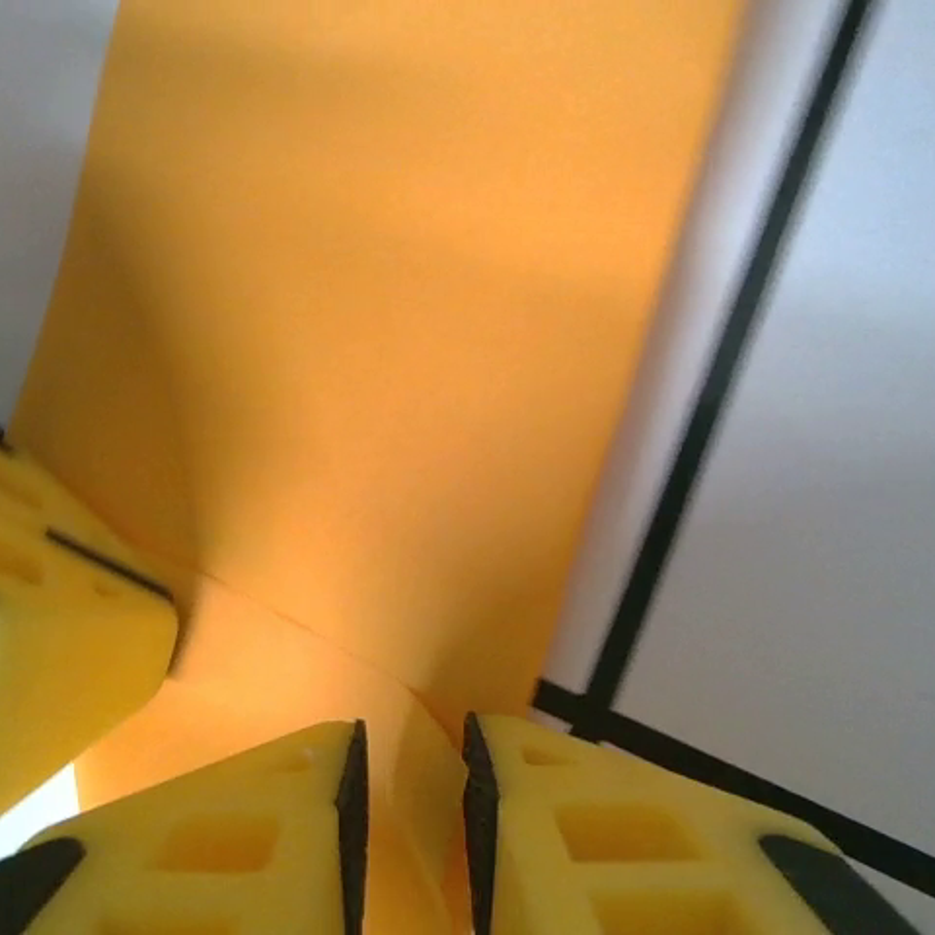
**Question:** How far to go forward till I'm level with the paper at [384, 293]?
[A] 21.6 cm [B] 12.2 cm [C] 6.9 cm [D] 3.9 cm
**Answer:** [D] 3.9 cm

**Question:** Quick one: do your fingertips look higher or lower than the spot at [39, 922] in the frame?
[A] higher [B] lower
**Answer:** [A] higher

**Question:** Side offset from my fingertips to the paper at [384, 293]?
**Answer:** left: 0.4 cm

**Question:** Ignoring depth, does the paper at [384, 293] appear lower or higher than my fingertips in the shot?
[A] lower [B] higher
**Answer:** [B] higher

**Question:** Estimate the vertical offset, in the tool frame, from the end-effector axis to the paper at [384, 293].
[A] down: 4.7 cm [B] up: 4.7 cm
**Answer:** [B] up: 4.7 cm

